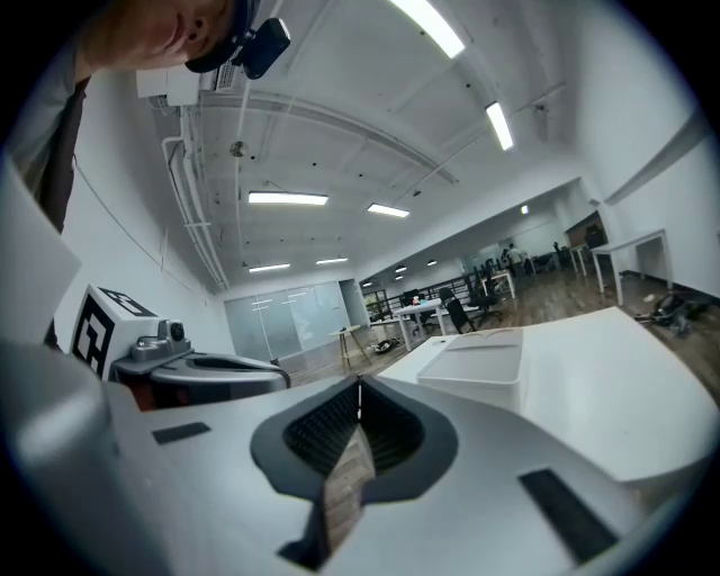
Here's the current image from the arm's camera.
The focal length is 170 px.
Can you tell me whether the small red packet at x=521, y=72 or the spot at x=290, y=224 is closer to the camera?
Small red packet not found
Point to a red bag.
Not in the image
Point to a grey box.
x=478, y=365
